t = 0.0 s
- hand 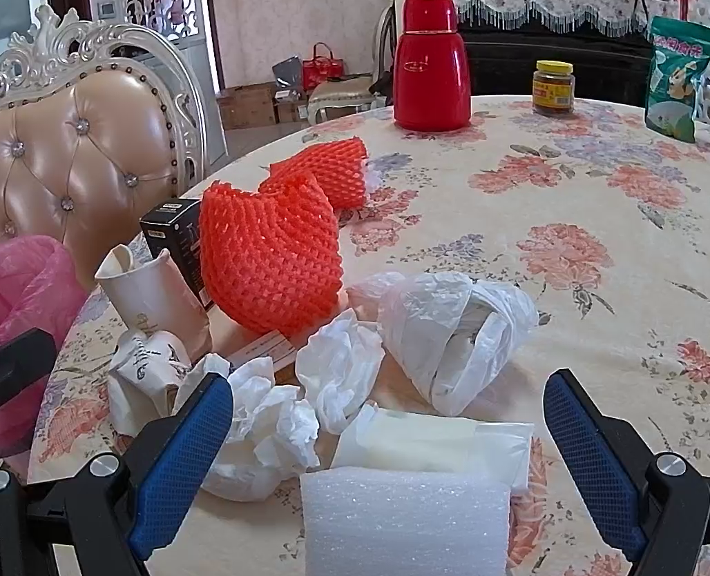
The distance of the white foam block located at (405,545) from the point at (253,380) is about 0.11m.
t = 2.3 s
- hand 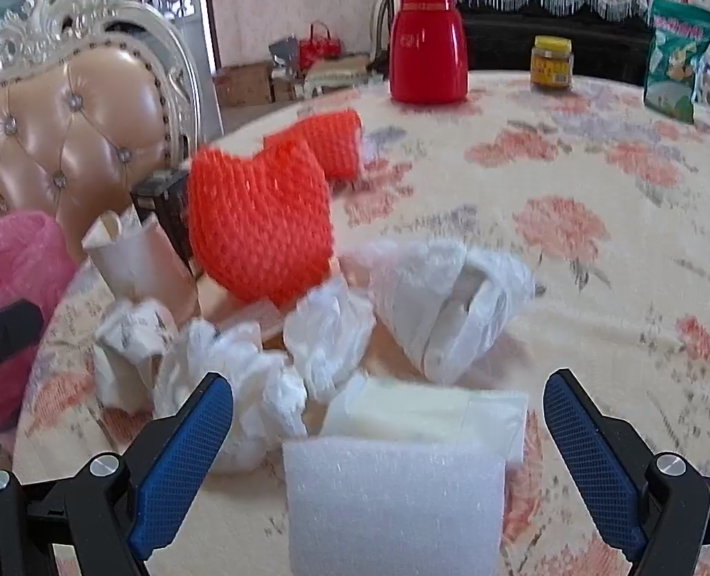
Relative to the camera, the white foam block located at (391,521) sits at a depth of 0.11m.
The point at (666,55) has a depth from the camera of 0.55m.
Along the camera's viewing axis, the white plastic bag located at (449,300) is 0.21m out.
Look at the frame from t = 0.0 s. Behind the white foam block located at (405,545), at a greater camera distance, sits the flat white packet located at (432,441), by 0.07m.
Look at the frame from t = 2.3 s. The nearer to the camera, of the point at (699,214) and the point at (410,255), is the point at (410,255).
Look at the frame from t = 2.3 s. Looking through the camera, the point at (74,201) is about 0.58m away.
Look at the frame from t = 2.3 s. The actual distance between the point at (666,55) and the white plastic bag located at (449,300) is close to 0.78m.
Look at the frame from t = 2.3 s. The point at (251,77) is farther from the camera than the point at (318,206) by 3.37m.
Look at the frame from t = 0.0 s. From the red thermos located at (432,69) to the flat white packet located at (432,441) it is 0.61m.
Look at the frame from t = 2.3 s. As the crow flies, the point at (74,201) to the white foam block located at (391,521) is 0.70m.
